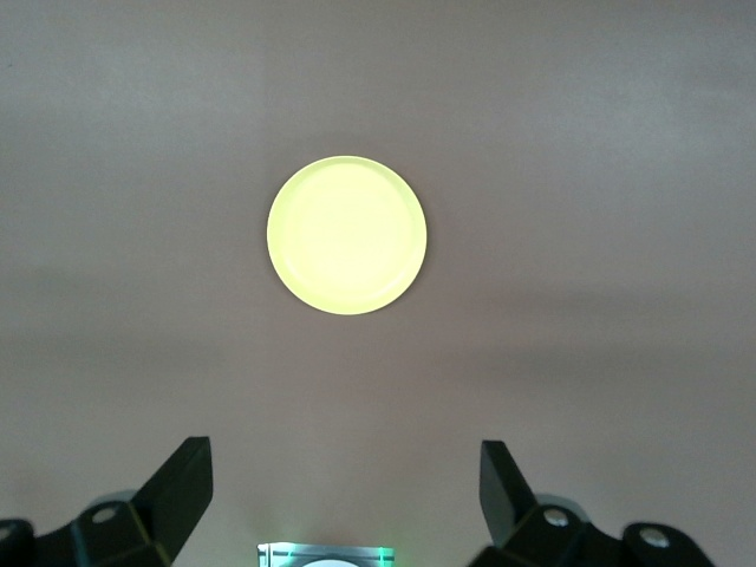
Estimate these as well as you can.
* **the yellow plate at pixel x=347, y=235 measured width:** 186 millimetres
